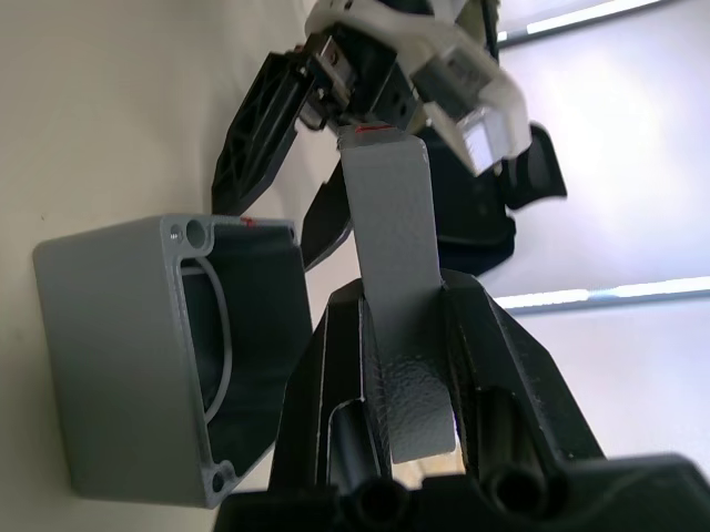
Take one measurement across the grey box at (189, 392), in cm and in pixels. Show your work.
True span ~ 7.1 cm
Endpoints: (160, 216), (208, 507)
Span in the image = sqrt((208 - 160)**2 + (507 - 216)**2) = 295 px
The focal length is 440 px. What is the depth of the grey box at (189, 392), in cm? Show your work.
Depth = focal length * true span / span in the image = 440 * 7.1 / 295 = 10.6 cm
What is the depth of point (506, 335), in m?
0.071
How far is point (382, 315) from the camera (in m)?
0.090
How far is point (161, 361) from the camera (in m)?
0.106
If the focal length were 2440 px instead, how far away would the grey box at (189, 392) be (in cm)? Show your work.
Depth = focal length * true span / span in the image = 2440 * 7.1 / 295 = 58.7 cm
